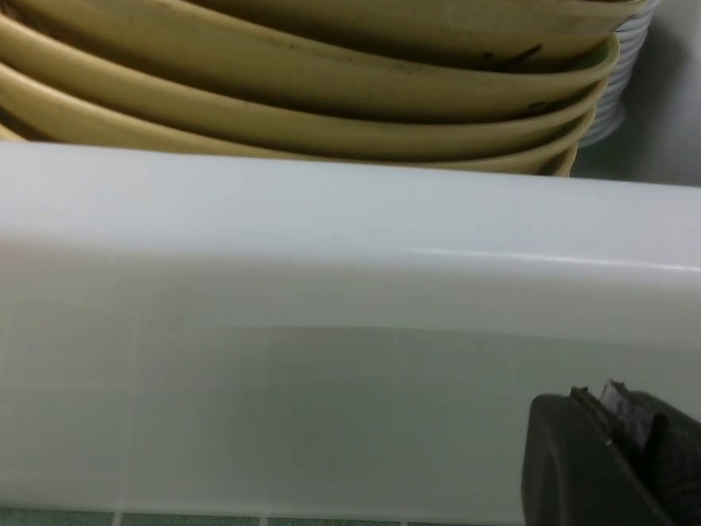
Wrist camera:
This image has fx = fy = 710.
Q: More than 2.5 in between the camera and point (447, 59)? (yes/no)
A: yes
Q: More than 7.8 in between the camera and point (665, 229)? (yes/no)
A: no
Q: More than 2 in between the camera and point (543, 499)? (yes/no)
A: yes
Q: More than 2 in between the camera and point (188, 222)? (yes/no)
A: yes
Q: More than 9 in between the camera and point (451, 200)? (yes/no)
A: no
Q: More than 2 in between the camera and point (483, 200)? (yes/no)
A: yes
